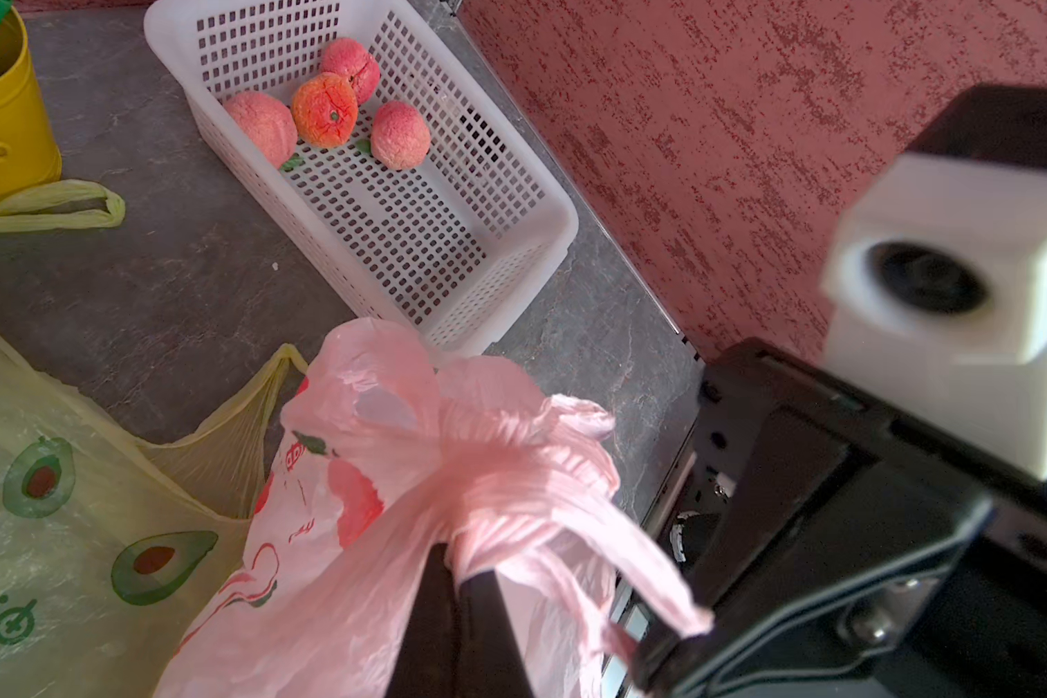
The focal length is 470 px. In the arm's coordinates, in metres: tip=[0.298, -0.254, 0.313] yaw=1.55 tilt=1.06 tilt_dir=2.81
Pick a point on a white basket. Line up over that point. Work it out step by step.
White basket: at (436, 246)
Going straight down, the gripper lands at: (251, 576)
Offset right in the picture: about 0.130 m
Offset up in the picture: about 0.300 m
Picture right, in the arm's axes = (cos(yaw), sin(yaw)) = (cos(1.55), sin(1.55)) = (0.021, 1.000)
Picture up, in the arm's axes = (-sin(yaw), cos(yaw)) = (-1.000, 0.021)
Move = offset right * picture right + offset up * picture up = 0.130 * (0.021, 1.000) + 0.300 * (-1.000, 0.021) = (-0.297, 0.136) m
Goal = tip + move = (0.298, -0.254) + (-0.297, 0.136) = (0.001, -0.118) m
Length of the move = sqrt((-0.297)^2 + 0.136^2) = 0.327 m
Lined up already (within 0.02 m)? 0.327 >= 0.02, so no
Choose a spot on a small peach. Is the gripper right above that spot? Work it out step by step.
Small peach: at (326, 108)
Going straight down, the gripper lands at: (251, 576)
Offset right in the picture: about -0.018 m (as if seen from straight overhead; perspective puts the point's pixel right of the landing spot)
Offset up in the picture: about 0.366 m
Picture right, in the arm's axes = (cos(yaw), sin(yaw)) = (cos(1.55), sin(1.55)) = (0.021, 1.000)
Picture up, in the arm's axes = (-sin(yaw), cos(yaw)) = (-1.000, 0.021)
Move = offset right * picture right + offset up * picture up = -0.018 * (0.021, 1.000) + 0.366 * (-1.000, 0.021) = (-0.366, -0.010) m
Goal = tip + move = (0.298, -0.254) + (-0.366, -0.010) = (-0.068, -0.264) m
Length of the move = sqrt((-0.366)^2 + (-0.010)^2) = 0.366 m
Lined up (within 0.02 m)? 0.366 >= 0.02, so no
